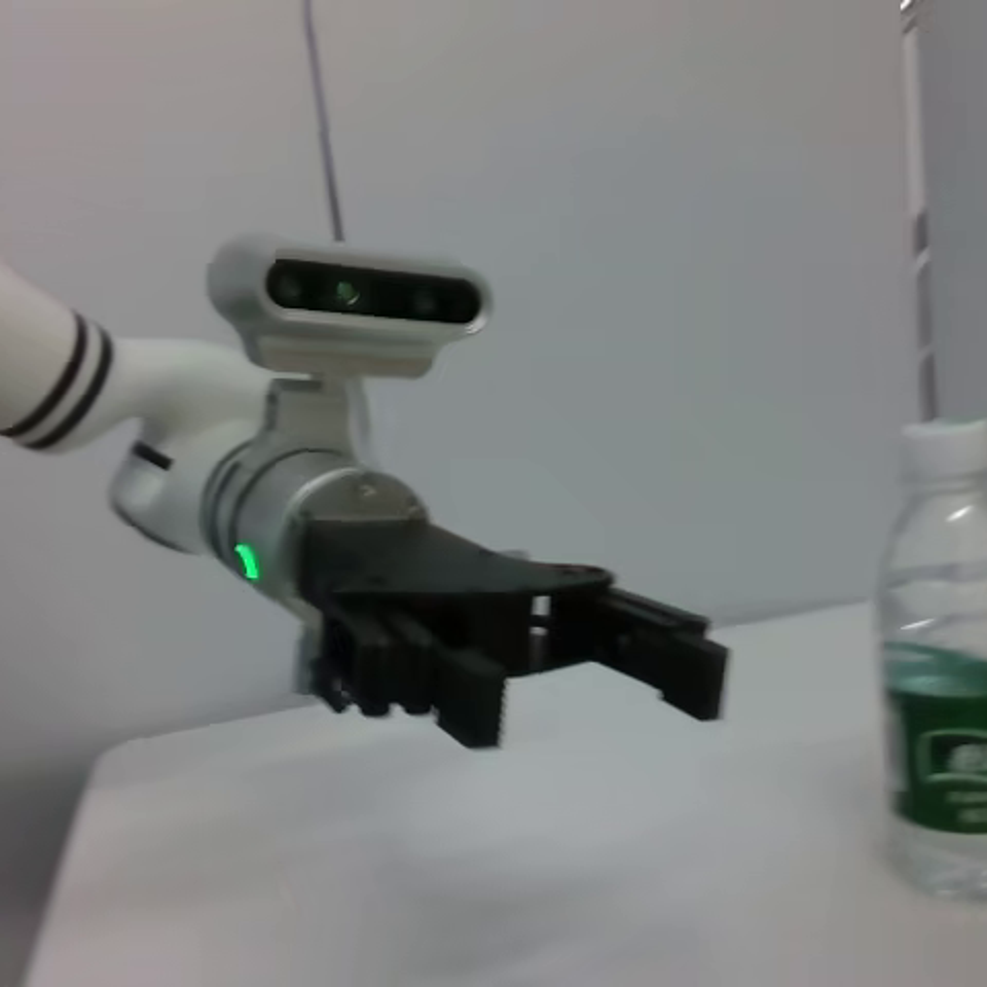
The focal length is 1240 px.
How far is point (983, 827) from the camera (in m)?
0.458
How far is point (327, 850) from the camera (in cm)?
58.2
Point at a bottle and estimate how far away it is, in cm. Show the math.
Pixel: (957, 601)
Endpoints: (950, 421), (971, 900)
Size in pixels = sqrt((971 - 950)^2 + (900 - 421)^2) = 479 px
Actual size: about 17.8 cm
Distance = focal length * actual size / size in pixels = 1240 * 17.8 / 479 = 46.1 cm
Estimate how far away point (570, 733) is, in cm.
70.3
